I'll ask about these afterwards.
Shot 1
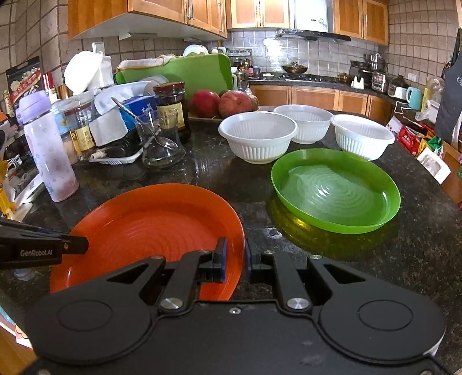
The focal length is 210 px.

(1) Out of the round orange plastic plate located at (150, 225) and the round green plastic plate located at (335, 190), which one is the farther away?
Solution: round green plastic plate
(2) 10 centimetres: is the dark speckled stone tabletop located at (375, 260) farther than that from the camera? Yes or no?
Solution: Yes.
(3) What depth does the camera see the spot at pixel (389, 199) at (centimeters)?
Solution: 24.9
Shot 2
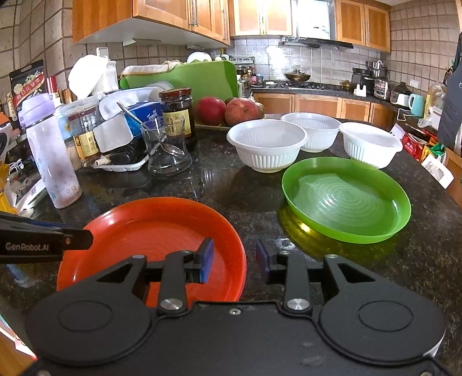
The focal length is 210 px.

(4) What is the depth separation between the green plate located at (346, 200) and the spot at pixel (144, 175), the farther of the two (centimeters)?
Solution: 8.9
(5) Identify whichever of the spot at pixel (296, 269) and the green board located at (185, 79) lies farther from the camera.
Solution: green board located at (185, 79)
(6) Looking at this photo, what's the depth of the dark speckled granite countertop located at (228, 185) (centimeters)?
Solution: 32.0
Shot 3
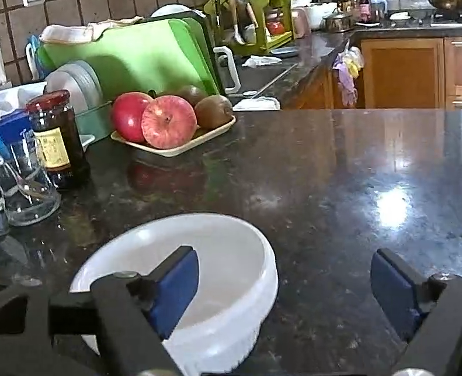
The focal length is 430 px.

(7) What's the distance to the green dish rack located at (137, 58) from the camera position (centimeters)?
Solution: 78.9
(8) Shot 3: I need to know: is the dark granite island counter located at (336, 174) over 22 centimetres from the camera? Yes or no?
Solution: Yes.
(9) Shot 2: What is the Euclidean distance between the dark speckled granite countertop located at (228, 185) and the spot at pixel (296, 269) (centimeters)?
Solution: 24.8
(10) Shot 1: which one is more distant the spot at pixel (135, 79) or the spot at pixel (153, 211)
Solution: spot at pixel (135, 79)
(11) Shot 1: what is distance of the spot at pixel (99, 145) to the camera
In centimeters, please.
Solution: 36.0
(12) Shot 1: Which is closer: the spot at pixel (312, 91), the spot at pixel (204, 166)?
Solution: spot at pixel (204, 166)
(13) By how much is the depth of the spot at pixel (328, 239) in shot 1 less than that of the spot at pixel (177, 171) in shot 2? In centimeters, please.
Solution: 13.4
